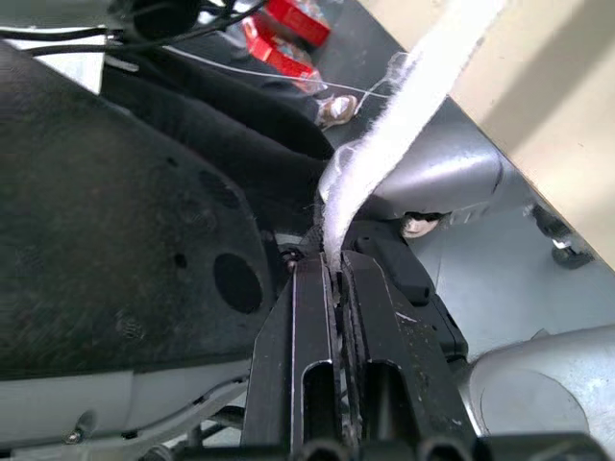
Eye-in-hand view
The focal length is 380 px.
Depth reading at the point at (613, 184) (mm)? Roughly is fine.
110
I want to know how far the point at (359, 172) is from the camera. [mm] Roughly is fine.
78
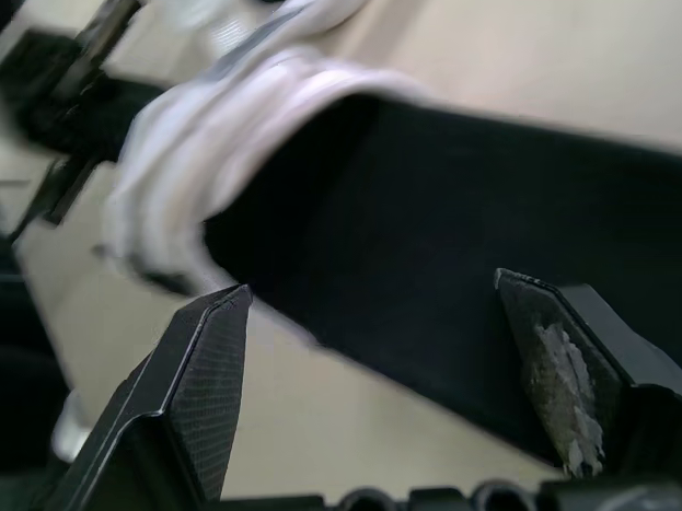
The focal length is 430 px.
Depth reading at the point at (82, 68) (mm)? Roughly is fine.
188
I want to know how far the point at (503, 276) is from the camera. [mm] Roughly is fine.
99
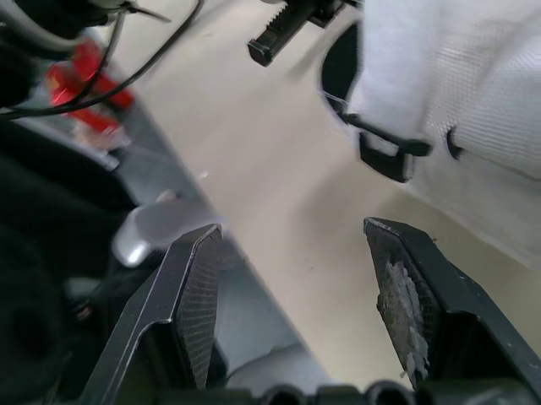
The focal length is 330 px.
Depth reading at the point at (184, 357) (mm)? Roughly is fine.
64
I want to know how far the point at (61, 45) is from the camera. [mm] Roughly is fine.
229
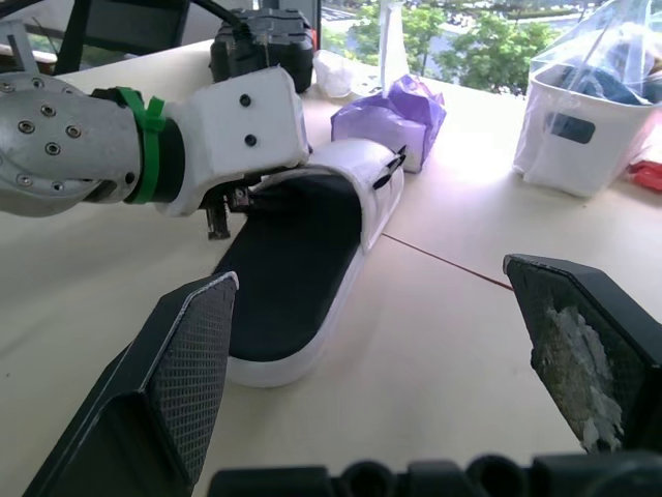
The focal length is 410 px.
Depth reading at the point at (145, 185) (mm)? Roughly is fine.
191
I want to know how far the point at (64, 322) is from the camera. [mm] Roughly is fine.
225
